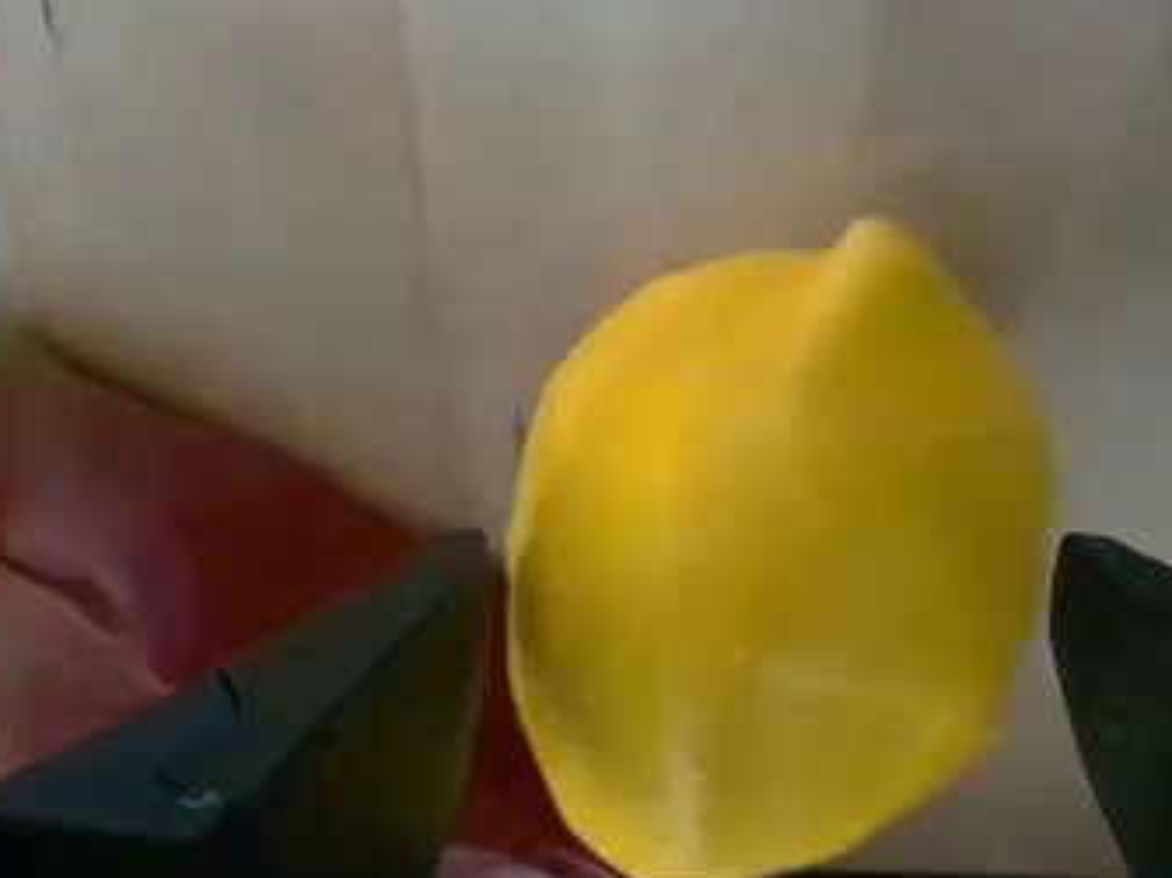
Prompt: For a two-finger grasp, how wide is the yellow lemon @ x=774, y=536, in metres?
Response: about 0.050 m

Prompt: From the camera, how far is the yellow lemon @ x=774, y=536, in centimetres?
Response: about 8.9 cm

